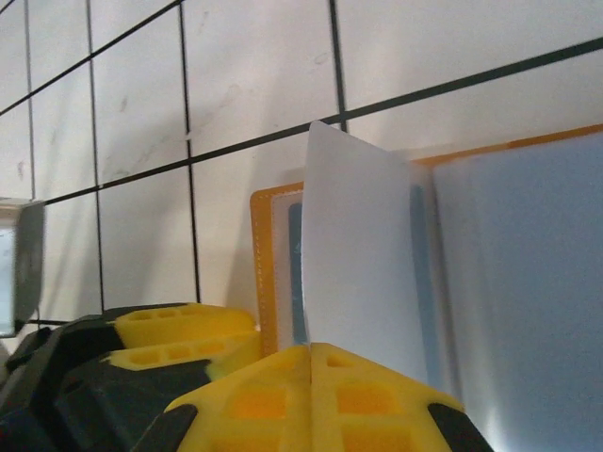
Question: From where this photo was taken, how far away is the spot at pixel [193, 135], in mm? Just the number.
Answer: 217

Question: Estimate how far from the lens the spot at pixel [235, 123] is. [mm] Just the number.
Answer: 200

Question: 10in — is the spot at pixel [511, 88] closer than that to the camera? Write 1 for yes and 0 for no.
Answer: 1

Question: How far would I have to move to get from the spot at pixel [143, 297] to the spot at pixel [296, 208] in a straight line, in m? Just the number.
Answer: 0.131

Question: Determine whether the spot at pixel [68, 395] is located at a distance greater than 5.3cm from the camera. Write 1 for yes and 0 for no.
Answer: 1

